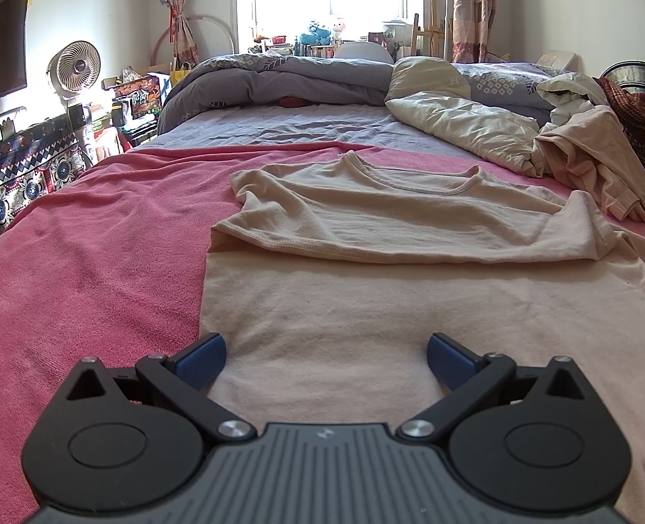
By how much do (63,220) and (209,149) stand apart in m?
0.243

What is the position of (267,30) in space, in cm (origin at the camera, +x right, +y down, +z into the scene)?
(-54.7, -225.1, 239.3)

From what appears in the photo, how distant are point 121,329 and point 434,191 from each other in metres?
0.305

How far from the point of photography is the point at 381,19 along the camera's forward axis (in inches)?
89.09

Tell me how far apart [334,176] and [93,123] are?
1617 millimetres

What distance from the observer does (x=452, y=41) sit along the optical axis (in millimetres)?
1706

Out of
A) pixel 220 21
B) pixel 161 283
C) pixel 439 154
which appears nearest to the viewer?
pixel 161 283

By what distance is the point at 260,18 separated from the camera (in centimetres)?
231.6

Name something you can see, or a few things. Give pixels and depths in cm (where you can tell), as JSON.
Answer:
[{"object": "fan", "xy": [76, 71]}, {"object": "pink blanket", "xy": [96, 259], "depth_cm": 20.1}, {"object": "beige T-shirt", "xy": [389, 259], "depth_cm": 19.4}]

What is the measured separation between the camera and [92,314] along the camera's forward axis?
0.501 ft

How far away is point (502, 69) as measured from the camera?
0.912m

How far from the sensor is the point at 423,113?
0.622m

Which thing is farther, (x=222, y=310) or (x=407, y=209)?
(x=407, y=209)

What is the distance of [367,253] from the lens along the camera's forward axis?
0.194 m

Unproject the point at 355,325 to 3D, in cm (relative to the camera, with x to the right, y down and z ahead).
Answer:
(1.7, 3.1, 15.2)

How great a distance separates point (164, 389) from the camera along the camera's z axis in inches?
2.81

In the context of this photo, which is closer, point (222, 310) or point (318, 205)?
point (222, 310)

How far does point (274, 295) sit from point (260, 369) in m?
0.051
